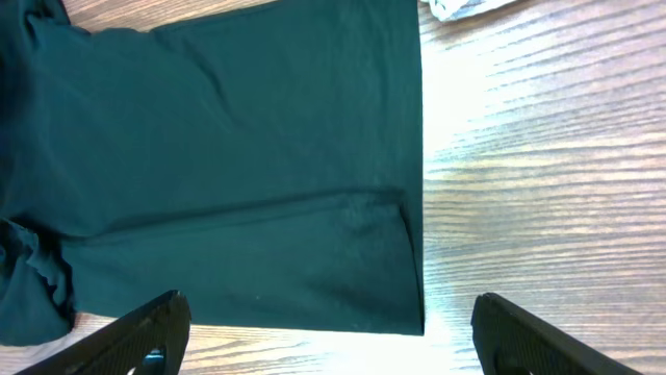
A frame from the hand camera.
> Checking: how far is the spot at pixel [67, 152] from my camera right now? Answer in inches.
15.4 inches
> Is the spot at pixel [367, 90] located more distant from the camera compared to the spot at pixel [32, 214]? True or false?
false
> Which is further into the scene, the spot at pixel [406, 58] or the spot at pixel [126, 189]?
the spot at pixel [126, 189]
> depth of the spot at pixel [497, 64]
Answer in inches.
10.2 inches
> From this vantage point, how far off is the spot at pixel [477, 286]? Answer in inches.
11.2 inches
> Work out how far the spot at pixel [406, 58] is from the spot at pixel [32, 214]. Answer in inches.
18.8 inches
